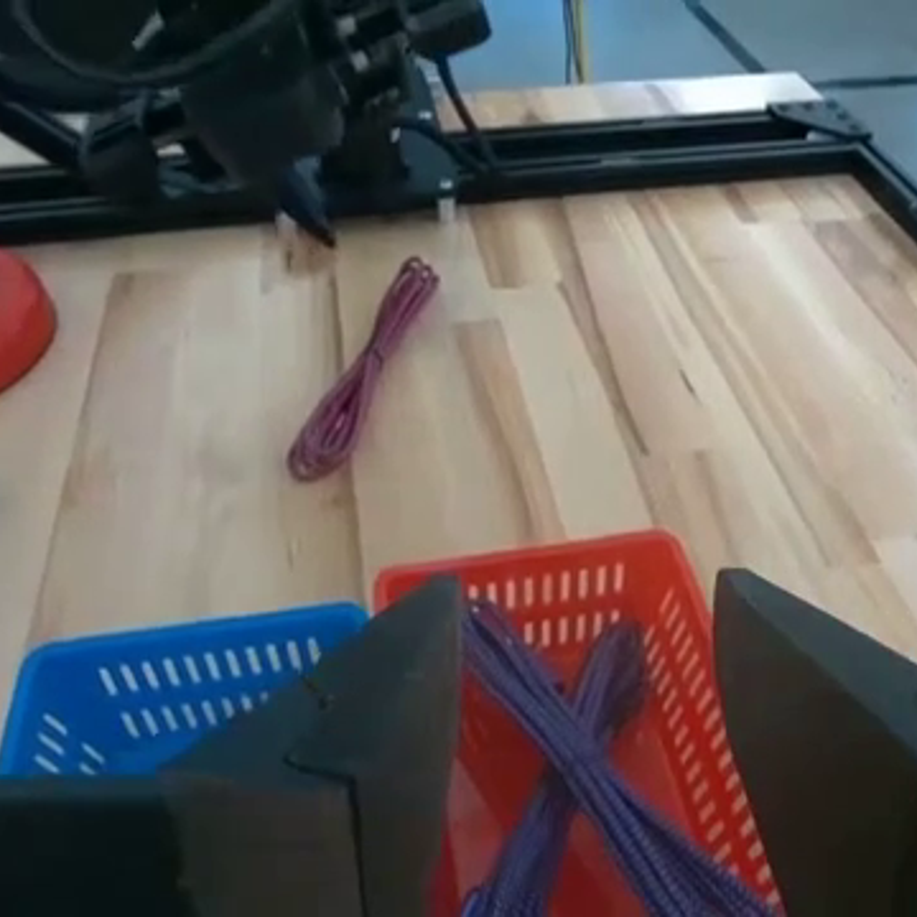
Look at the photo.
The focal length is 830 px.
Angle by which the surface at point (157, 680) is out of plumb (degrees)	12
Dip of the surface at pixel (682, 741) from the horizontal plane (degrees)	75
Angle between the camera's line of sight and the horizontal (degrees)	47
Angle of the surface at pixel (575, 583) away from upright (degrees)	13
